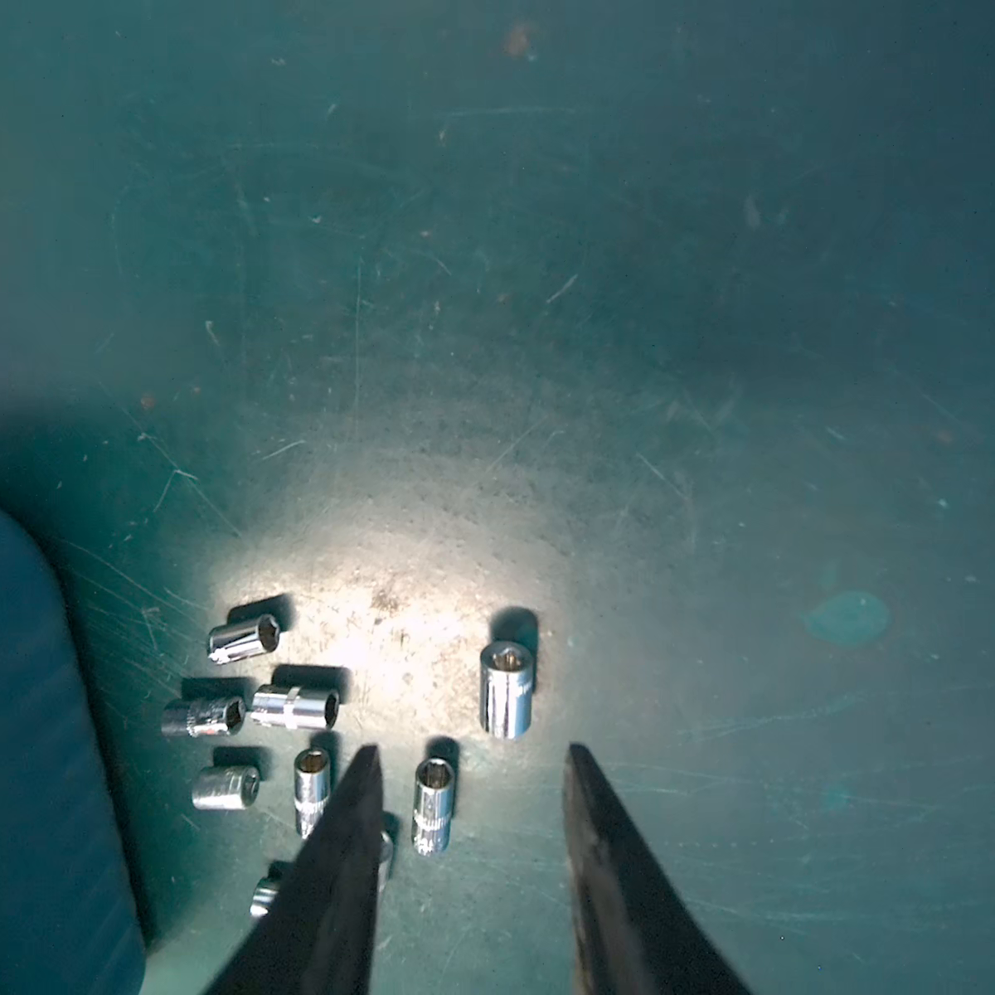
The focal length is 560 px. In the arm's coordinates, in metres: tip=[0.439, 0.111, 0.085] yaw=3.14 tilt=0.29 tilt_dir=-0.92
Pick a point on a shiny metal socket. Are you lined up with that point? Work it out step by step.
Shiny metal socket: at (506, 657)
Spot straight below the gripper: (504, 601)
Gap right in the image ≈ 0.002 m
Gap up in the image ≈ -0.014 m
Image right, in the arm's axes = (cos(yaw), sin(yaw)) = (cos(3.14), sin(3.14)) = (-1.000, 0.002)
Image up, in the arm's axes = (-sin(yaw), cos(yaw)) = (-0.002, -1.000)
Move = gap right × image right + gap up × image up = 0.002 × (-1.000, 0.002) + (-0.014) × (-0.002, -1.000) = (-0.002, 0.014) m
New position = tip + move = (0.439, 0.111) + (-0.002, 0.014) = (0.437, 0.125) m
Length of the move = √((-0.002)² + 0.014²) = 0.014 m
Lined up (within 0.02 m)? 0.014 < 0.02, so yes
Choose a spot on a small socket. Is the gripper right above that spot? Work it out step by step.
Small socket: at (434, 775)
Spot straight below the gripper: (504, 601)
Gap right in the image ≈ -0.022 m
Gap up in the image ≈ -0.060 m
Image right, in the arm's axes = (cos(yaw), sin(yaw)) = (cos(3.14), sin(3.14)) = (-1.000, 0.002)
Image up, in the arm's axes = (-sin(yaw), cos(yaw)) = (-0.002, -1.000)
Move = gap right × image right + gap up × image up = -0.022 × (-1.000, 0.002) + (-0.060) × (-0.002, -1.000) = (0.022, 0.060) m
New position = tip + move = (0.439, 0.111) + (0.022, 0.060) = (0.461, 0.171) m
Length of the move = √(0.022² + 0.060²) = 0.064 m
Lined up (within 0.02 m)? 0.064 ≥ 0.02, so no
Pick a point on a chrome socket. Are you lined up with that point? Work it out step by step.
Chrome socket: at (279, 706)
Spot straight below the gripper: (504, 601)
Gap right in the image ≈ -0.071 m
Gap up in the image ≈ -0.036 m
Image right, in the arm's axes = (cos(yaw), sin(yaw)) = (cos(3.14), sin(3.14)) = (-1.000, 0.002)
Image up, in the arm's axes = (-sin(yaw), cos(yaw)) = (-0.002, -1.000)
Move = gap right × image right + gap up × image up = -0.071 × (-1.000, 0.002) + (-0.036) × (-0.002, -1.000) = (0.071, 0.036) m
New position = tip + move = (0.439, 0.111) + (0.071, 0.036) = (0.510, 0.147) m
Length of the move = √(0.071² + 0.036²) = 0.080 m
Lined up (within 0.02 m)? 0.080 ≥ 0.02, so no
